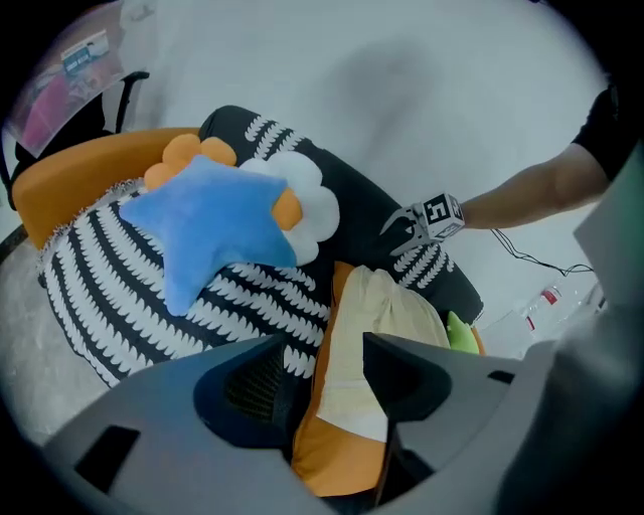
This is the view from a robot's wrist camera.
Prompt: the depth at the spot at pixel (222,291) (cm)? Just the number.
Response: 24.8

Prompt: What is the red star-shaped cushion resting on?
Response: The star-shaped cushion is blue, not red, and it rests on a black and white patterned cloth and against flower-shaped cushions.

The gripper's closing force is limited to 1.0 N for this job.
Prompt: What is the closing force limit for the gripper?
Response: The closing force limit is 1.0 N.

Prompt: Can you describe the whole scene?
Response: Several soft cushions, including a star and flower shapes, sit on an orange seat covered by a black and white cloth. A person's arm reaches in from the right, with a marker-covered cube and a claw-like gripper at the hand end. The floor around is pale, and a clear container is at the top left.

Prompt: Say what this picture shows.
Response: A wide-angle view past a gripper shows cushions on a seat draped with a patterned cloth, with a person's arm reaching in from the right.

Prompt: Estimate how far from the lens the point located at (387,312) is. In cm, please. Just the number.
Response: 29.3

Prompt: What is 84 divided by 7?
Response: 84 divided by 7 is 12.

